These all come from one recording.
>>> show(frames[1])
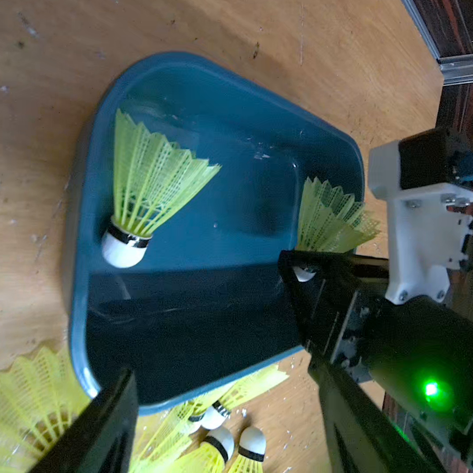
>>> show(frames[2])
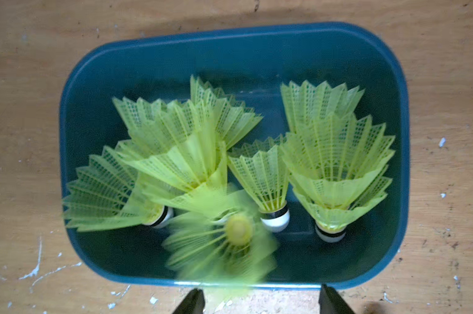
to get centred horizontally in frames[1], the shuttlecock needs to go right.
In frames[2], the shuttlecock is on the right.
